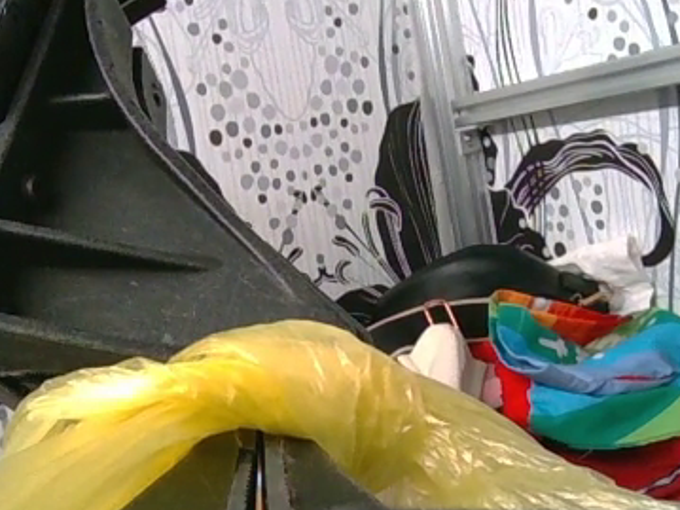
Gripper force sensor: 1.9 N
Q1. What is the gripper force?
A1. 1.9 N

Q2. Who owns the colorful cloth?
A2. The photo can't show who owns the colorful cloth.

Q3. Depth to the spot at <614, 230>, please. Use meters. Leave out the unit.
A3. 0.733

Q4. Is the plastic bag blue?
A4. No, it's yellow.

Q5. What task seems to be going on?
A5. The gripper seems to be handling a yellow plastic bag.

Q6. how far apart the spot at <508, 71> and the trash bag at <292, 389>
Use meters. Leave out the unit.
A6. 0.745

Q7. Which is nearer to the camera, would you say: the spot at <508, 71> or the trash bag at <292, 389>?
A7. trash bag at <292, 389>

